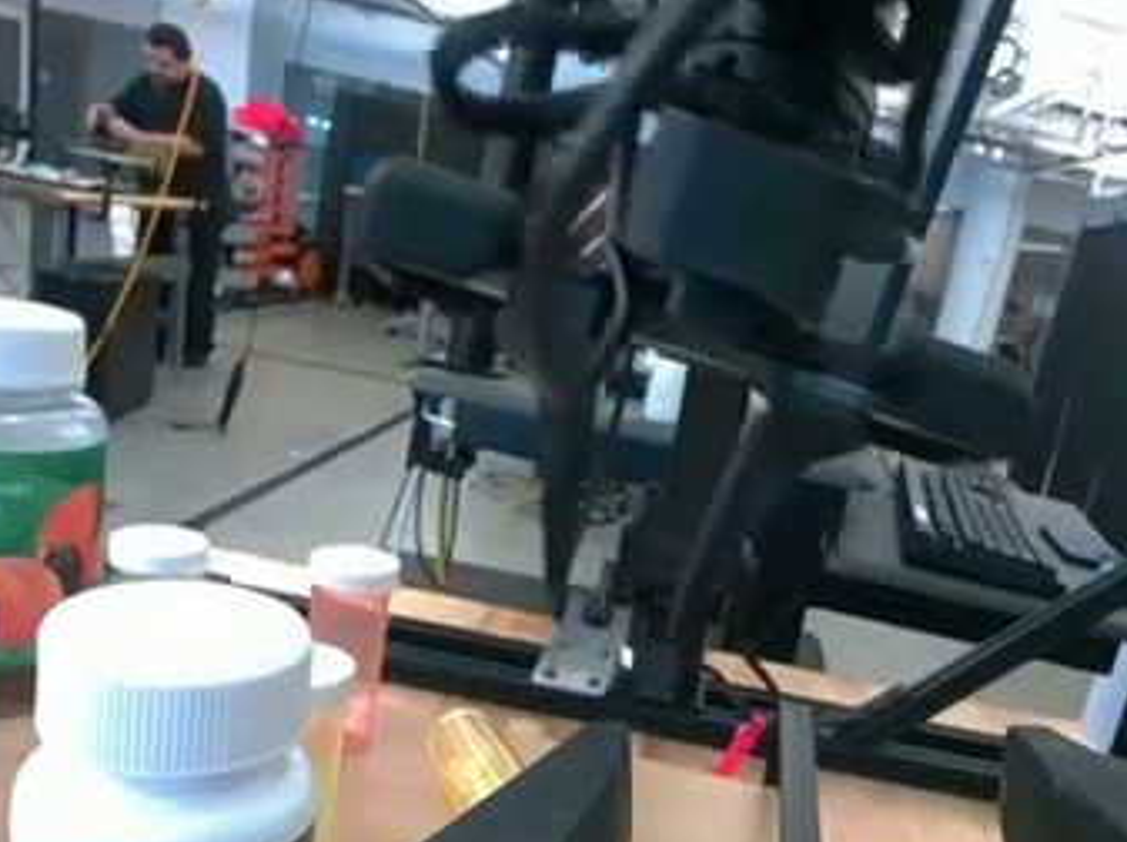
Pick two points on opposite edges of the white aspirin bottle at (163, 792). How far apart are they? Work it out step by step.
Physical size ≈ 5.0 cm
Endpoints: (18, 774), (316, 812)
Apparent size = √((316 − 18)² + (812 − 774)²) = 300 px
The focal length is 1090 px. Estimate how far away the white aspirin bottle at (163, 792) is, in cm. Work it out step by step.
Distance from the camera = focal length × physical size ÷ apparent size = 1090 × 5.0 ÷ 300 = 18.2 cm
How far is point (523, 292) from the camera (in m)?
0.284
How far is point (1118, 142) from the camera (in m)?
4.755
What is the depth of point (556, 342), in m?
0.286
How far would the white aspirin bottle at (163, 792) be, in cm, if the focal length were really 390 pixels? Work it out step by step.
Distance from the camera = focal length × physical size ÷ apparent size = 390 × 5.0 ÷ 300 = 6.5 cm
